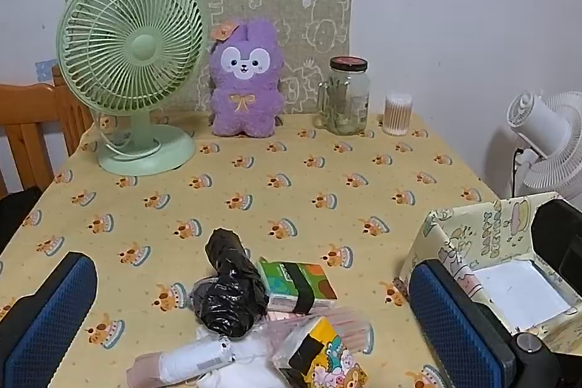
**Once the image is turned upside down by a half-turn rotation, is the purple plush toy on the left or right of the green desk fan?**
left

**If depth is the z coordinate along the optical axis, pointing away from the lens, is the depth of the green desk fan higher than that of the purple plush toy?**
no

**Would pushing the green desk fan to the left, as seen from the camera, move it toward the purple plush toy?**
no

